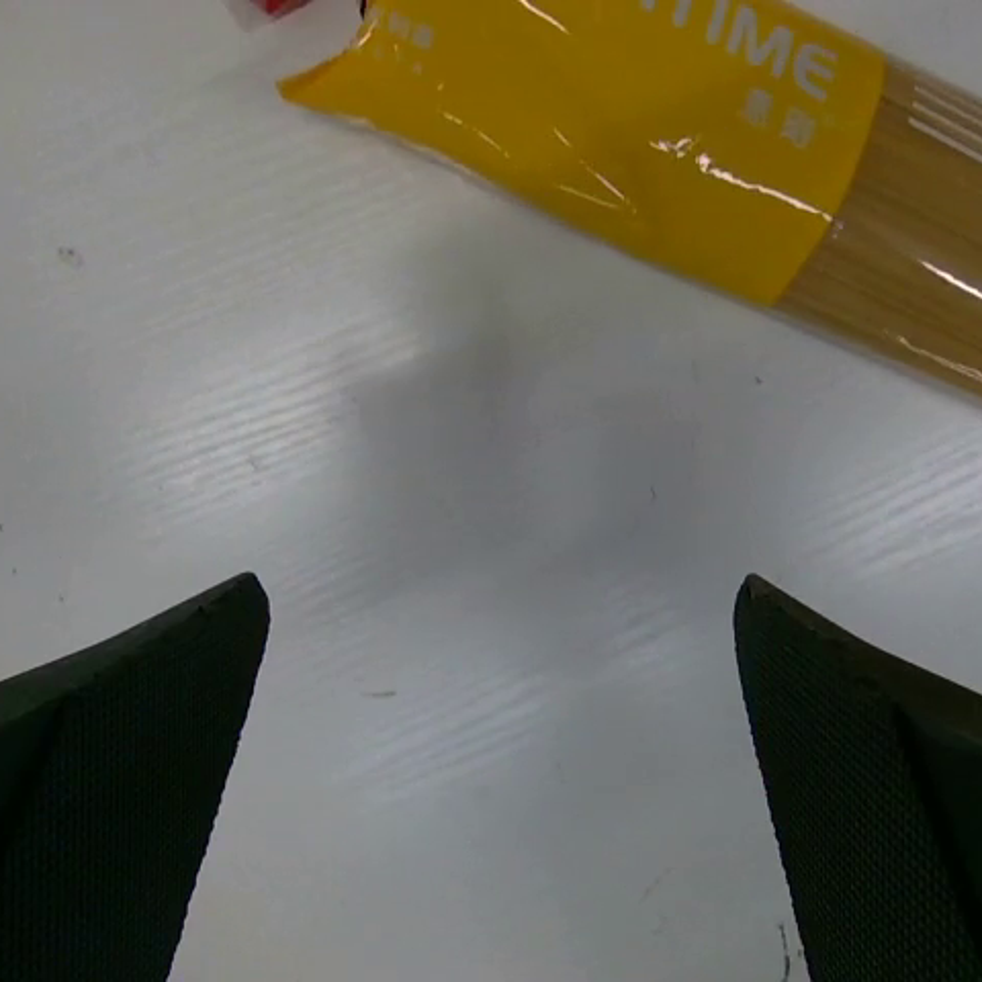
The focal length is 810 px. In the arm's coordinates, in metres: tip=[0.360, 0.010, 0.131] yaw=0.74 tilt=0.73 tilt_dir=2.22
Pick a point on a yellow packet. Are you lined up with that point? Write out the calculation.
Yellow packet: pixel (735, 142)
Where the gripper would land if lowered straight down: (481, 494)
Gap right in the picture: about 0.068 m
Gap up in the picture: about 0.103 m
Picture right, in the arm's axes = (cos(yaw), sin(yaw)) = (cos(0.74), sin(0.74)) = (0.738, 0.674)
Picture up, in the arm's axes = (-sin(yaw), cos(yaw)) = (-0.674, 0.738)
Move = gap right * picture right + gap up * picture up = 0.068 * (0.738, 0.674) + 0.103 * (-0.674, 0.738) = (-0.019, 0.122) m
Target = tip + move = (0.360, 0.010) + (-0.019, 0.122) = (0.341, 0.132) m
Distance to move = sqrt((-0.019)^2 + 0.122^2) = 0.123 m
Lined up (within 0.02 m)? 0.123 >= 0.02, so no
